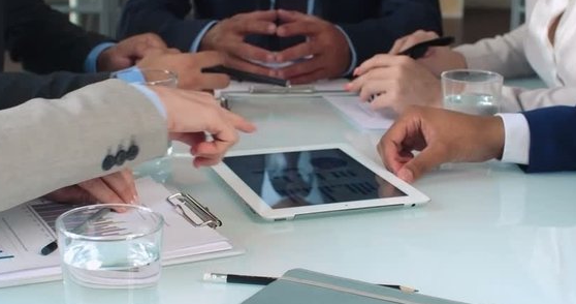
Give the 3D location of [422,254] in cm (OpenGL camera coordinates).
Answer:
(14, -11, -103)

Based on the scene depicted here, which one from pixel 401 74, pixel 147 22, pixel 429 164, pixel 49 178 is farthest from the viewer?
pixel 147 22

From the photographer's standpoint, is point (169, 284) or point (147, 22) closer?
point (169, 284)

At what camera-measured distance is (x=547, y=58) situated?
5.93 ft

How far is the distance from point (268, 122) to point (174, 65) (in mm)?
215

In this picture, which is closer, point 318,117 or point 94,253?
point 94,253

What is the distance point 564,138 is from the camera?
4.47 feet

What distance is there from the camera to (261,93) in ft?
5.96

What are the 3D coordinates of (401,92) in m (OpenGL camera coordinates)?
(0.19, 0.10, -1.61)

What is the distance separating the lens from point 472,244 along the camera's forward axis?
41.9 inches

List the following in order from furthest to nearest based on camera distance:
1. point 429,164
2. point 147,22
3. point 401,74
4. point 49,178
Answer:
point 147,22 > point 401,74 > point 429,164 > point 49,178

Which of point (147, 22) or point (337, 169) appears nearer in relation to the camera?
point (337, 169)

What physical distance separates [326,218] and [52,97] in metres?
0.53

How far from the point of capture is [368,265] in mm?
992

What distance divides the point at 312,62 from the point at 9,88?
2.20 feet

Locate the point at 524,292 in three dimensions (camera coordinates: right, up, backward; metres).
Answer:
(0.23, -0.14, -0.94)

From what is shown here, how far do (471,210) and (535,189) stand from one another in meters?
0.14

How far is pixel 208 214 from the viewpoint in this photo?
3.63ft

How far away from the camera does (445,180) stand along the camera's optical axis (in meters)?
1.31

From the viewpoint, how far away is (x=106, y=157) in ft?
3.38

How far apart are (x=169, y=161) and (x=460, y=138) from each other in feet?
1.36

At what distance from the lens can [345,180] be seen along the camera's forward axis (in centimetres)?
126

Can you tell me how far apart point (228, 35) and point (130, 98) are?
37.8 inches
